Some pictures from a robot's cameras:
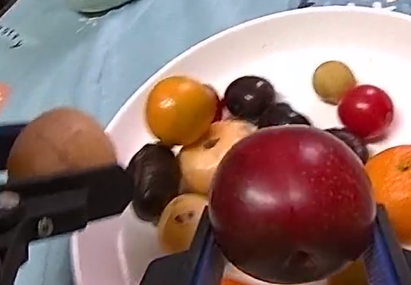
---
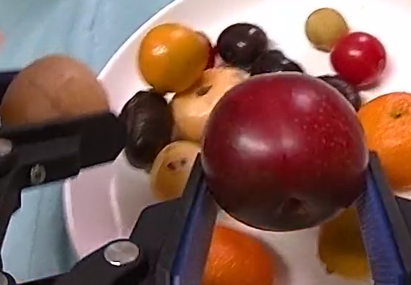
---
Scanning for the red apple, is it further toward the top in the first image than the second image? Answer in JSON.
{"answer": "no"}
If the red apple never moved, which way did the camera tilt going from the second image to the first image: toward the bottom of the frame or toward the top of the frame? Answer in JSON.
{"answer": "toward the top of the frame"}
